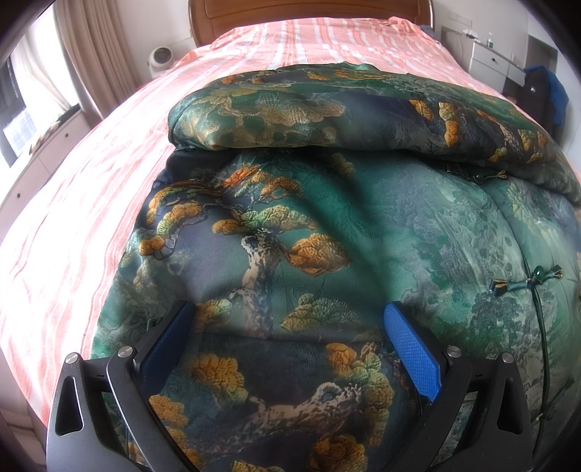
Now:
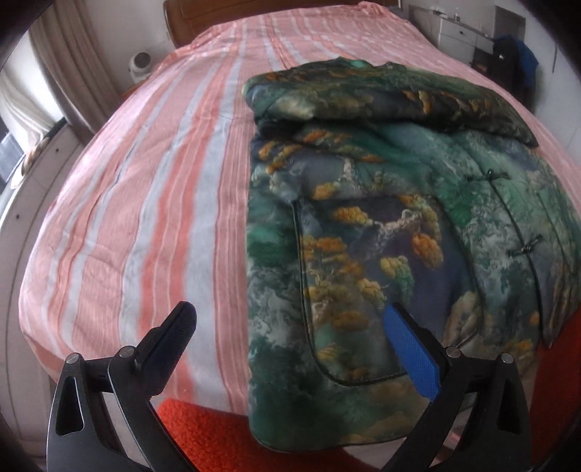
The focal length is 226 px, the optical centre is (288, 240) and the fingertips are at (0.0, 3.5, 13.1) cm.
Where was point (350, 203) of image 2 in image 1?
[228, 348]
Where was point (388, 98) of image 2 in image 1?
[377, 111]
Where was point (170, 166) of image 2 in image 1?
[97, 195]
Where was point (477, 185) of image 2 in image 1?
[511, 303]
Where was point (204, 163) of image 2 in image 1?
[116, 201]
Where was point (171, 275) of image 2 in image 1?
[55, 339]
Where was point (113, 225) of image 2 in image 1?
[41, 254]
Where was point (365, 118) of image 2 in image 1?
[329, 146]
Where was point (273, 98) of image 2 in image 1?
[179, 114]
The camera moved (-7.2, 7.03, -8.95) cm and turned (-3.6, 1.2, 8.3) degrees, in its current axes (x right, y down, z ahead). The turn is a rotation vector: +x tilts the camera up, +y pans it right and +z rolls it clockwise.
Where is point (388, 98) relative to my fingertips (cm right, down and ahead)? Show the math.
In image 1: (377, 111)
Lens distortion: too large to triangulate
Estimated depth ≈ 20.7 cm
Right of the camera ≈ 11.7 cm
Down from the camera ≈ -16.7 cm
From the fingertips = (right, down, depth) - fingertips = (11.7, -16.7, 20.7) - (0.0, 3.5, 13.1) = (11.7, -20.2, 7.6) cm
Between the fingers? no
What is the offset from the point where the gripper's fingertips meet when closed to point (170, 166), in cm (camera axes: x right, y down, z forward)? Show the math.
In image 1: (97, 195)
Lens distortion: too large to triangulate
Estimated depth ≈ 27.6 cm
Right of the camera ≈ -16.9 cm
Down from the camera ≈ -10.5 cm
From the fingertips = (right, down, depth) - fingertips = (-16.9, -10.5, 27.6) - (0.0, 3.5, 13.1) = (-16.9, -14.0, 14.5) cm
Between the fingers? no
